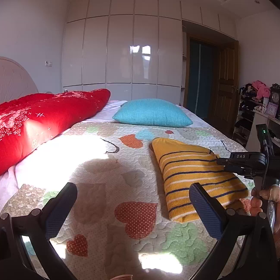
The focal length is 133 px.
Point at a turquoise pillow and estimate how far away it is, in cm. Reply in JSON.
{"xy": [152, 113], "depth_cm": 67.9}
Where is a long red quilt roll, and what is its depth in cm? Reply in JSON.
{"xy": [22, 134], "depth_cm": 36.4}
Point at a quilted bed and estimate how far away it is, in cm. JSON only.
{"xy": [96, 172], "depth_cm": 36.6}
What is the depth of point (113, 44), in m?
1.703
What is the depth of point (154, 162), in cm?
42.2
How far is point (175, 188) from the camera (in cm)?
26.2
